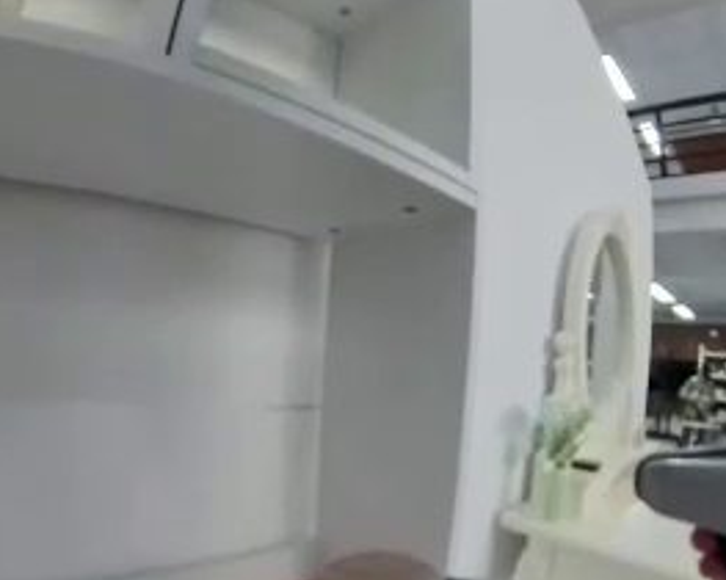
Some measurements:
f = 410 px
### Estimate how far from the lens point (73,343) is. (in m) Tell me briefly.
0.412 m.

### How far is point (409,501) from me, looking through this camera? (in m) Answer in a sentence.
The camera is 0.482 m from point (409,501).

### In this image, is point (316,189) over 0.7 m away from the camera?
nope

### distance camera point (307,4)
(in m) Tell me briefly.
0.612 m from the camera.

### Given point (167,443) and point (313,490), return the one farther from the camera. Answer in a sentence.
That would be point (313,490).

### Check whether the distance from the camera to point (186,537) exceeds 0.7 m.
nope

